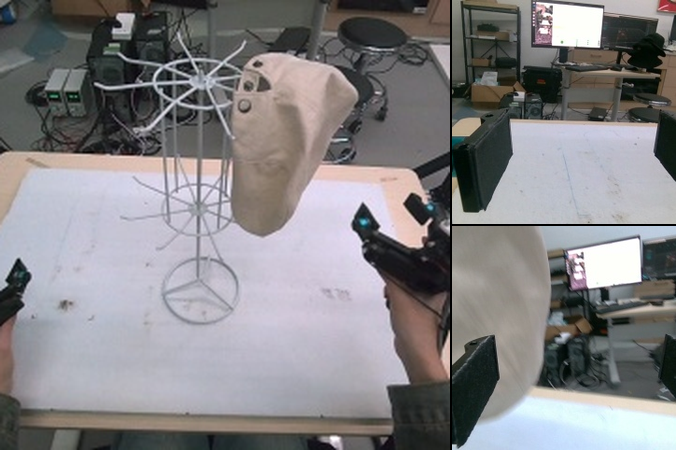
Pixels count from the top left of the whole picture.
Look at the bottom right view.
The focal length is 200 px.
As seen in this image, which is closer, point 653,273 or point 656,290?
point 653,273

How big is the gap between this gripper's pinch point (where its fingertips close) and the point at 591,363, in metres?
2.03

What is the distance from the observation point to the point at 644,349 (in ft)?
8.07

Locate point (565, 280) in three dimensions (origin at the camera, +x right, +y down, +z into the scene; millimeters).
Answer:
(20, -890, 3149)

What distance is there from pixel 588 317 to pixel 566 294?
0.77m

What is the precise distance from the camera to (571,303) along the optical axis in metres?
3.19

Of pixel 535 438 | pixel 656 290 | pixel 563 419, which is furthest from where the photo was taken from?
pixel 656 290

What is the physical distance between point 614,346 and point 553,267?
5.581ft

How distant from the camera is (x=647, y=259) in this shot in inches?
67.10

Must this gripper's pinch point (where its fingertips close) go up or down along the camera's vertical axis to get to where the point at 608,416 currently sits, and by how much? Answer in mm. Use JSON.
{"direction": "down", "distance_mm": 163}

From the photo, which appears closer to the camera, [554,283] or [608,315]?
[608,315]

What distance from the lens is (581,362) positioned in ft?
6.21

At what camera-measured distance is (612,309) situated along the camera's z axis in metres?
1.51

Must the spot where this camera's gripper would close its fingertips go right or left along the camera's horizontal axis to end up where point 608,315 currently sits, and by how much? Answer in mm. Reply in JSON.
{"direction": "right", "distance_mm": 309}

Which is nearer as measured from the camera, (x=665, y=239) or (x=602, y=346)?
(x=665, y=239)

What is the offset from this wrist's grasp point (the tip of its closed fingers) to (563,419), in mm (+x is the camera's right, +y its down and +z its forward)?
(-6, 173, 332)

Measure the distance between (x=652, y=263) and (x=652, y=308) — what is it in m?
0.48

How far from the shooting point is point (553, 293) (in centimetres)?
357.9

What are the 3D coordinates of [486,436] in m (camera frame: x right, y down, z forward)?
(-0.160, 0.205, 0.415)

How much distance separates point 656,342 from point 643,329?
0.82 meters

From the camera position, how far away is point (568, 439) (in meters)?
0.39

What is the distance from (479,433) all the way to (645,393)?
1481 millimetres

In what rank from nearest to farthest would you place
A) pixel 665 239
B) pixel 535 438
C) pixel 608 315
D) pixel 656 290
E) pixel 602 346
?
1. pixel 535 438
2. pixel 608 315
3. pixel 665 239
4. pixel 656 290
5. pixel 602 346

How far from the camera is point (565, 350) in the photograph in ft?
6.12

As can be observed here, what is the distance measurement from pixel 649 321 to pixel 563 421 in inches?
91.00

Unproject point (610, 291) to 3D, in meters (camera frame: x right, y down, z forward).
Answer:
(0.691, -0.693, 3.065)

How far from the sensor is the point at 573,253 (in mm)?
1728
